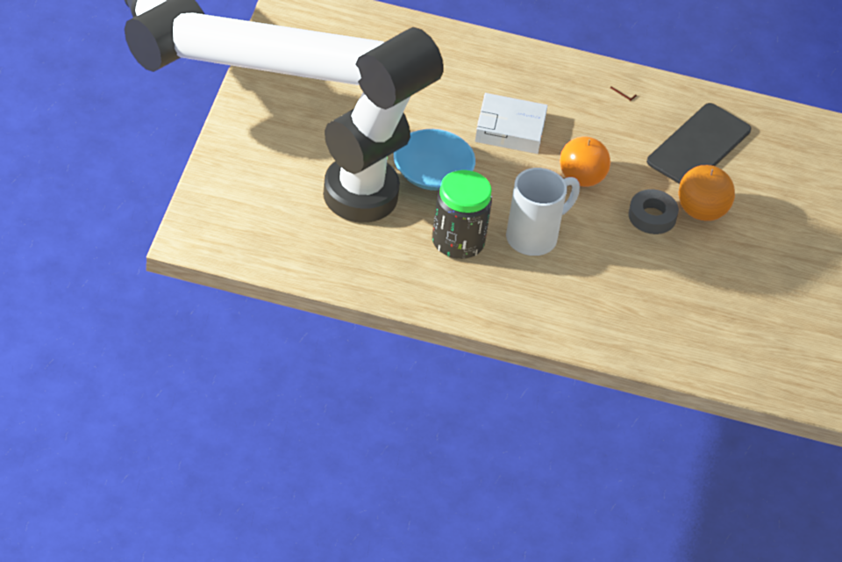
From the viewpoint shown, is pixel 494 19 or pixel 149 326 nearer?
pixel 149 326

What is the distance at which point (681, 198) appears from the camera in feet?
12.895

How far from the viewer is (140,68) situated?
515.3 cm

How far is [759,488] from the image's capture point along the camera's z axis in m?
4.650

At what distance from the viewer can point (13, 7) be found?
5.227 m

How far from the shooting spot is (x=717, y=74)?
17.340 feet

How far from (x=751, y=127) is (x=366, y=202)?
0.577 metres

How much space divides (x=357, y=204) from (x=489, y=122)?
25.2cm

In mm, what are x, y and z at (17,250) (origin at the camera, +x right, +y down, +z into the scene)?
(-663, -50, 4838)

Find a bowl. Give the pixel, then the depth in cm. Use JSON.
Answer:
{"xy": [433, 157], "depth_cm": 397.9}

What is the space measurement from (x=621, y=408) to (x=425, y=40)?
1202 millimetres

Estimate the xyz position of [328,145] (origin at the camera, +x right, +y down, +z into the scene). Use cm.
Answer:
(-12.1, -17.7, 383.9)

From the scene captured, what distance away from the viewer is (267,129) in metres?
3.991

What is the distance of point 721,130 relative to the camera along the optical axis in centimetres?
406.2

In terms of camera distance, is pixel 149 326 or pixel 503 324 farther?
pixel 149 326

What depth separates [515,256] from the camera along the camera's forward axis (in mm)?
3876

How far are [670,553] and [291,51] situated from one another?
1206mm

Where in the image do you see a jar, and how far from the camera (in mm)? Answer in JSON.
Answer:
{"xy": [462, 214], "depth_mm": 3798}

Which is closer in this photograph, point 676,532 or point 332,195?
point 332,195
